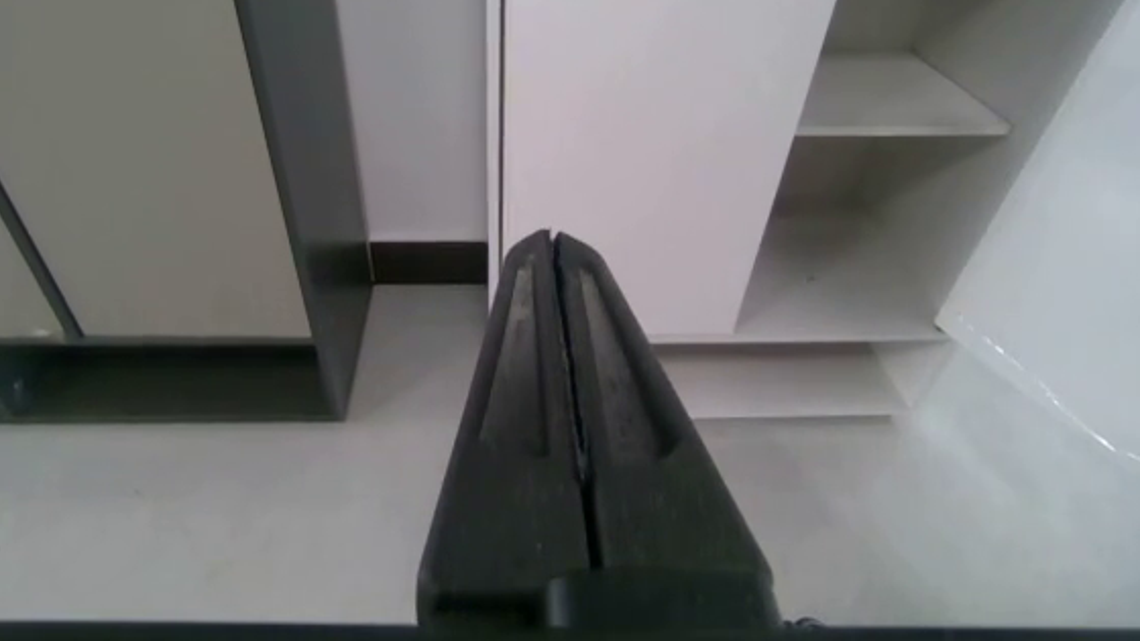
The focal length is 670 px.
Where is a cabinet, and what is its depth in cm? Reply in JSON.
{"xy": [666, 112], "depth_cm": 57.6}
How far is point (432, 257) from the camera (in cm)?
101.7
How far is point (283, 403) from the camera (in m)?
0.814
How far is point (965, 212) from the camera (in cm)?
70.0
